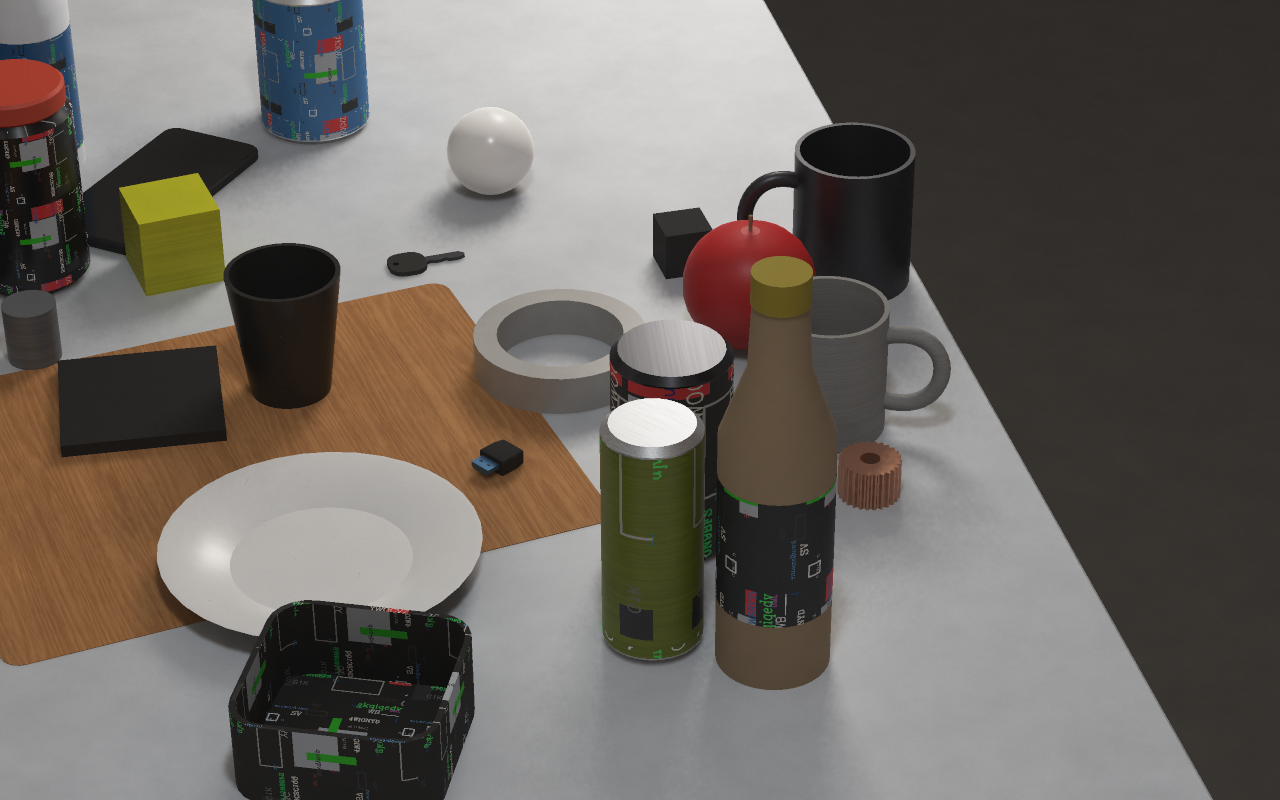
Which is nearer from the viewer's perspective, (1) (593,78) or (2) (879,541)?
(2) (879,541)

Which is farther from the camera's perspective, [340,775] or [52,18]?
[52,18]

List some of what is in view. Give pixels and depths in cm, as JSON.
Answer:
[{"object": "ball", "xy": [490, 151], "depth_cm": 194.4}]

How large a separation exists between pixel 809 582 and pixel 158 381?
46.9 cm

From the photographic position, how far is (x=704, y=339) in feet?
5.23

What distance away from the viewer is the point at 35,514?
167.1cm

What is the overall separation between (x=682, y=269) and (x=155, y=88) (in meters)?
0.46

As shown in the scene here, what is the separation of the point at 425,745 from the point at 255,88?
2.630ft

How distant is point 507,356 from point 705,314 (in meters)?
0.12

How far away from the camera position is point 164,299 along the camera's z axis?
6.134 ft

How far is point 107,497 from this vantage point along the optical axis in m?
1.69

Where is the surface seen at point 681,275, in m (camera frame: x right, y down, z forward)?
(0.026, -0.079, 1.889)

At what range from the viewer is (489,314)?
1805mm

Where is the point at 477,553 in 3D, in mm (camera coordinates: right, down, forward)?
(-87, 83, 1610)

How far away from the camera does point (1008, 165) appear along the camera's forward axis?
134.16 inches

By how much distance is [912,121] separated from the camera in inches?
137.80

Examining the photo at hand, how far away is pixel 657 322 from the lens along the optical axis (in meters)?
1.61
